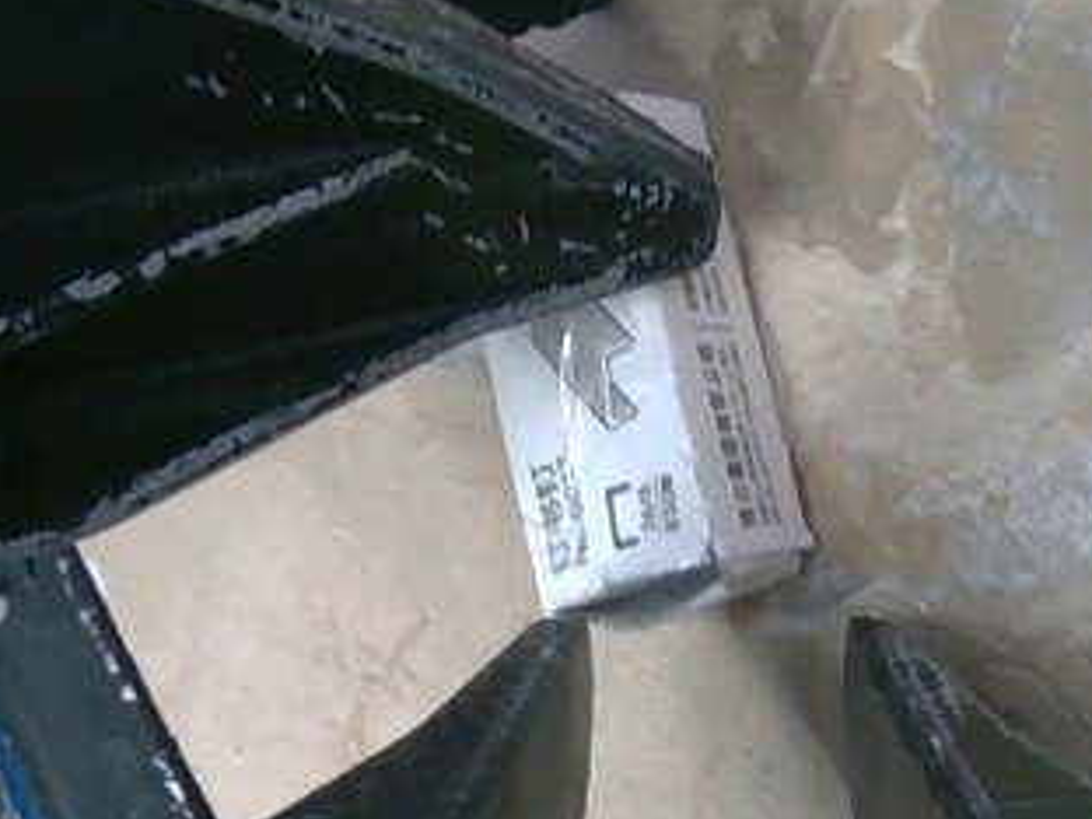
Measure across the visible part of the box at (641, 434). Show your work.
Physical span ≈ 3.2 cm
Opposite edges: (514, 468), (775, 400)
Apparent span = sqrt((775 - 514)^2 + (468 - 400)^2) = 270 px
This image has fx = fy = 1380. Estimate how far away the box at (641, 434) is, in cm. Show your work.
Depth = focal length * physical span / apparent span = 1380 * 3.2 / 270 = 16.4 cm
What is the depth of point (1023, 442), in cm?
13.8
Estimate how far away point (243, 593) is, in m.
0.251
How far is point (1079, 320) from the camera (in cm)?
13.3
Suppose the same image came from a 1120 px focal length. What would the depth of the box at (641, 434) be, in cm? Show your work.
Depth = focal length * physical span / apparent span = 1120 * 3.2 / 270 = 13.3 cm
